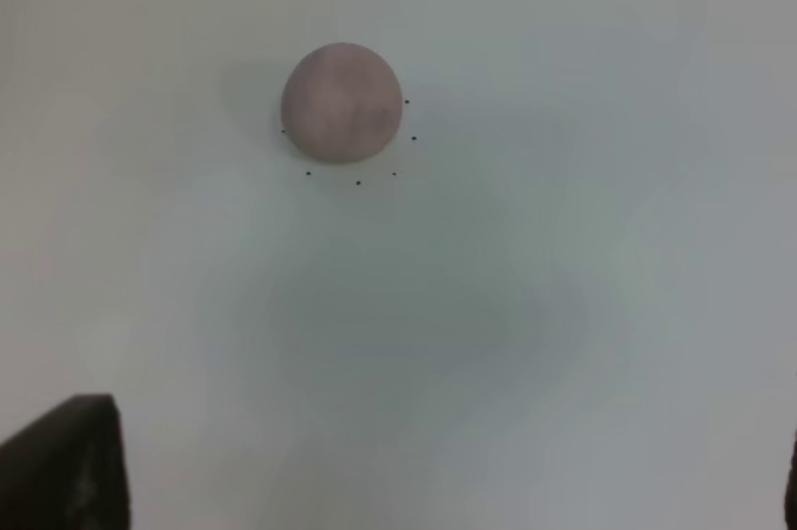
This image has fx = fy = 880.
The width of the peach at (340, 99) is 0.065 m.
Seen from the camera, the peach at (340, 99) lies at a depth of 0.463 m.
